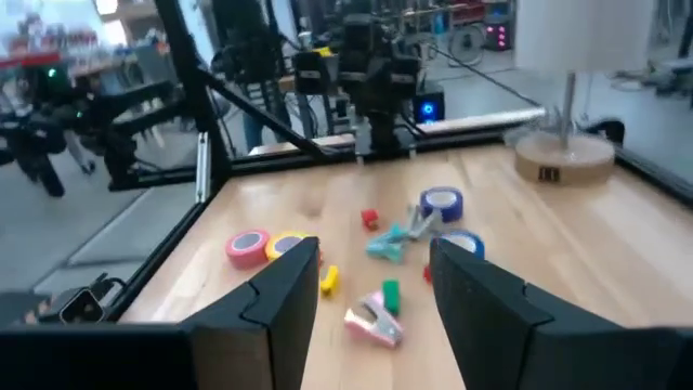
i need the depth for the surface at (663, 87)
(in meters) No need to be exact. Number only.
3.22

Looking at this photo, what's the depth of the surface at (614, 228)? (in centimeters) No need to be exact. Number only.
43

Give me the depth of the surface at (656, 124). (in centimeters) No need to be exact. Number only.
259

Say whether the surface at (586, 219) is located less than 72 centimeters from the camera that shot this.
Yes

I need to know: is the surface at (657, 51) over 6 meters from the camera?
No

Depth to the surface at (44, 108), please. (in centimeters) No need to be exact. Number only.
66

